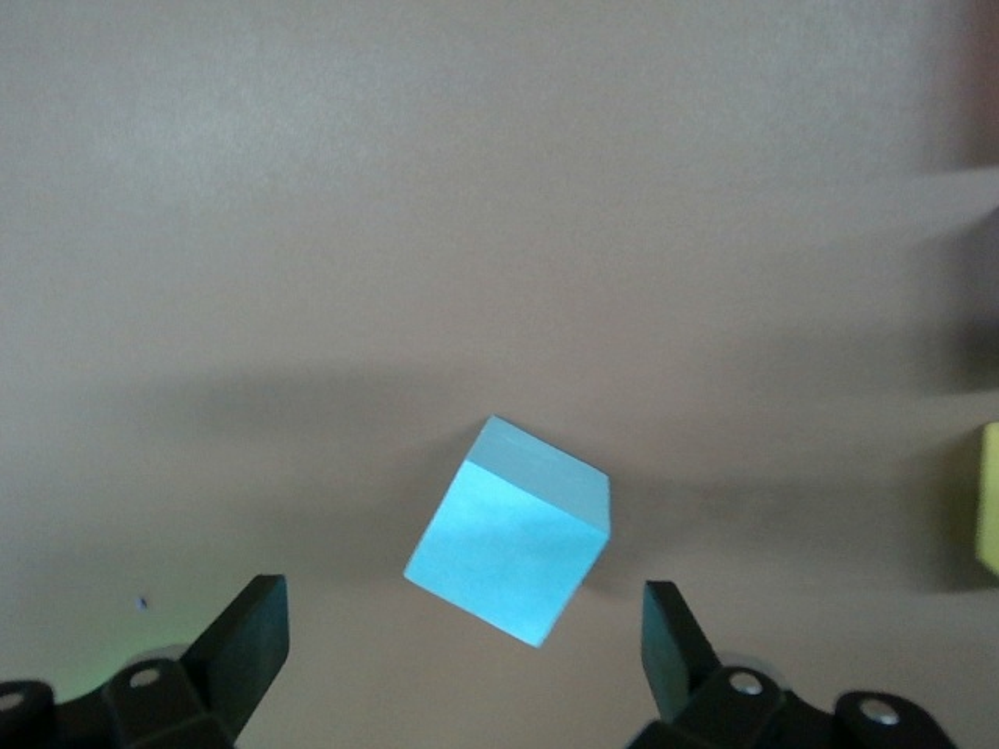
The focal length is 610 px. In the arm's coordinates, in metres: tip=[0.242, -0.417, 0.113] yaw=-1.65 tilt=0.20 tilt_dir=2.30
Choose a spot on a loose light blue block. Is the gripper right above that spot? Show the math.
Loose light blue block: at (509, 532)
Where the gripper would land: (501, 506)
Gap right in the image ≈ 0.003 m
Gap up in the image ≈ -0.011 m
Image right, in the arm's axes = (cos(yaw), sin(yaw)) = (cos(-1.65), sin(-1.65)) = (-0.079, -0.997)
Image up, in the arm's axes = (-sin(yaw), cos(yaw)) = (0.997, -0.079)
Move = gap right * image right + gap up * image up = 0.003 * (-0.079, -0.997) + (-0.011) * (0.997, -0.079) = (-0.011, -0.002) m
Target = tip + move = (0.242, -0.417) + (-0.011, -0.002) = (0.231, -0.419) m
Distance to move = sqrt((-0.011)^2 + (-0.002)^2) = 0.011 m
Lined up (within 0.02 m)? 0.011 < 0.02, so yes
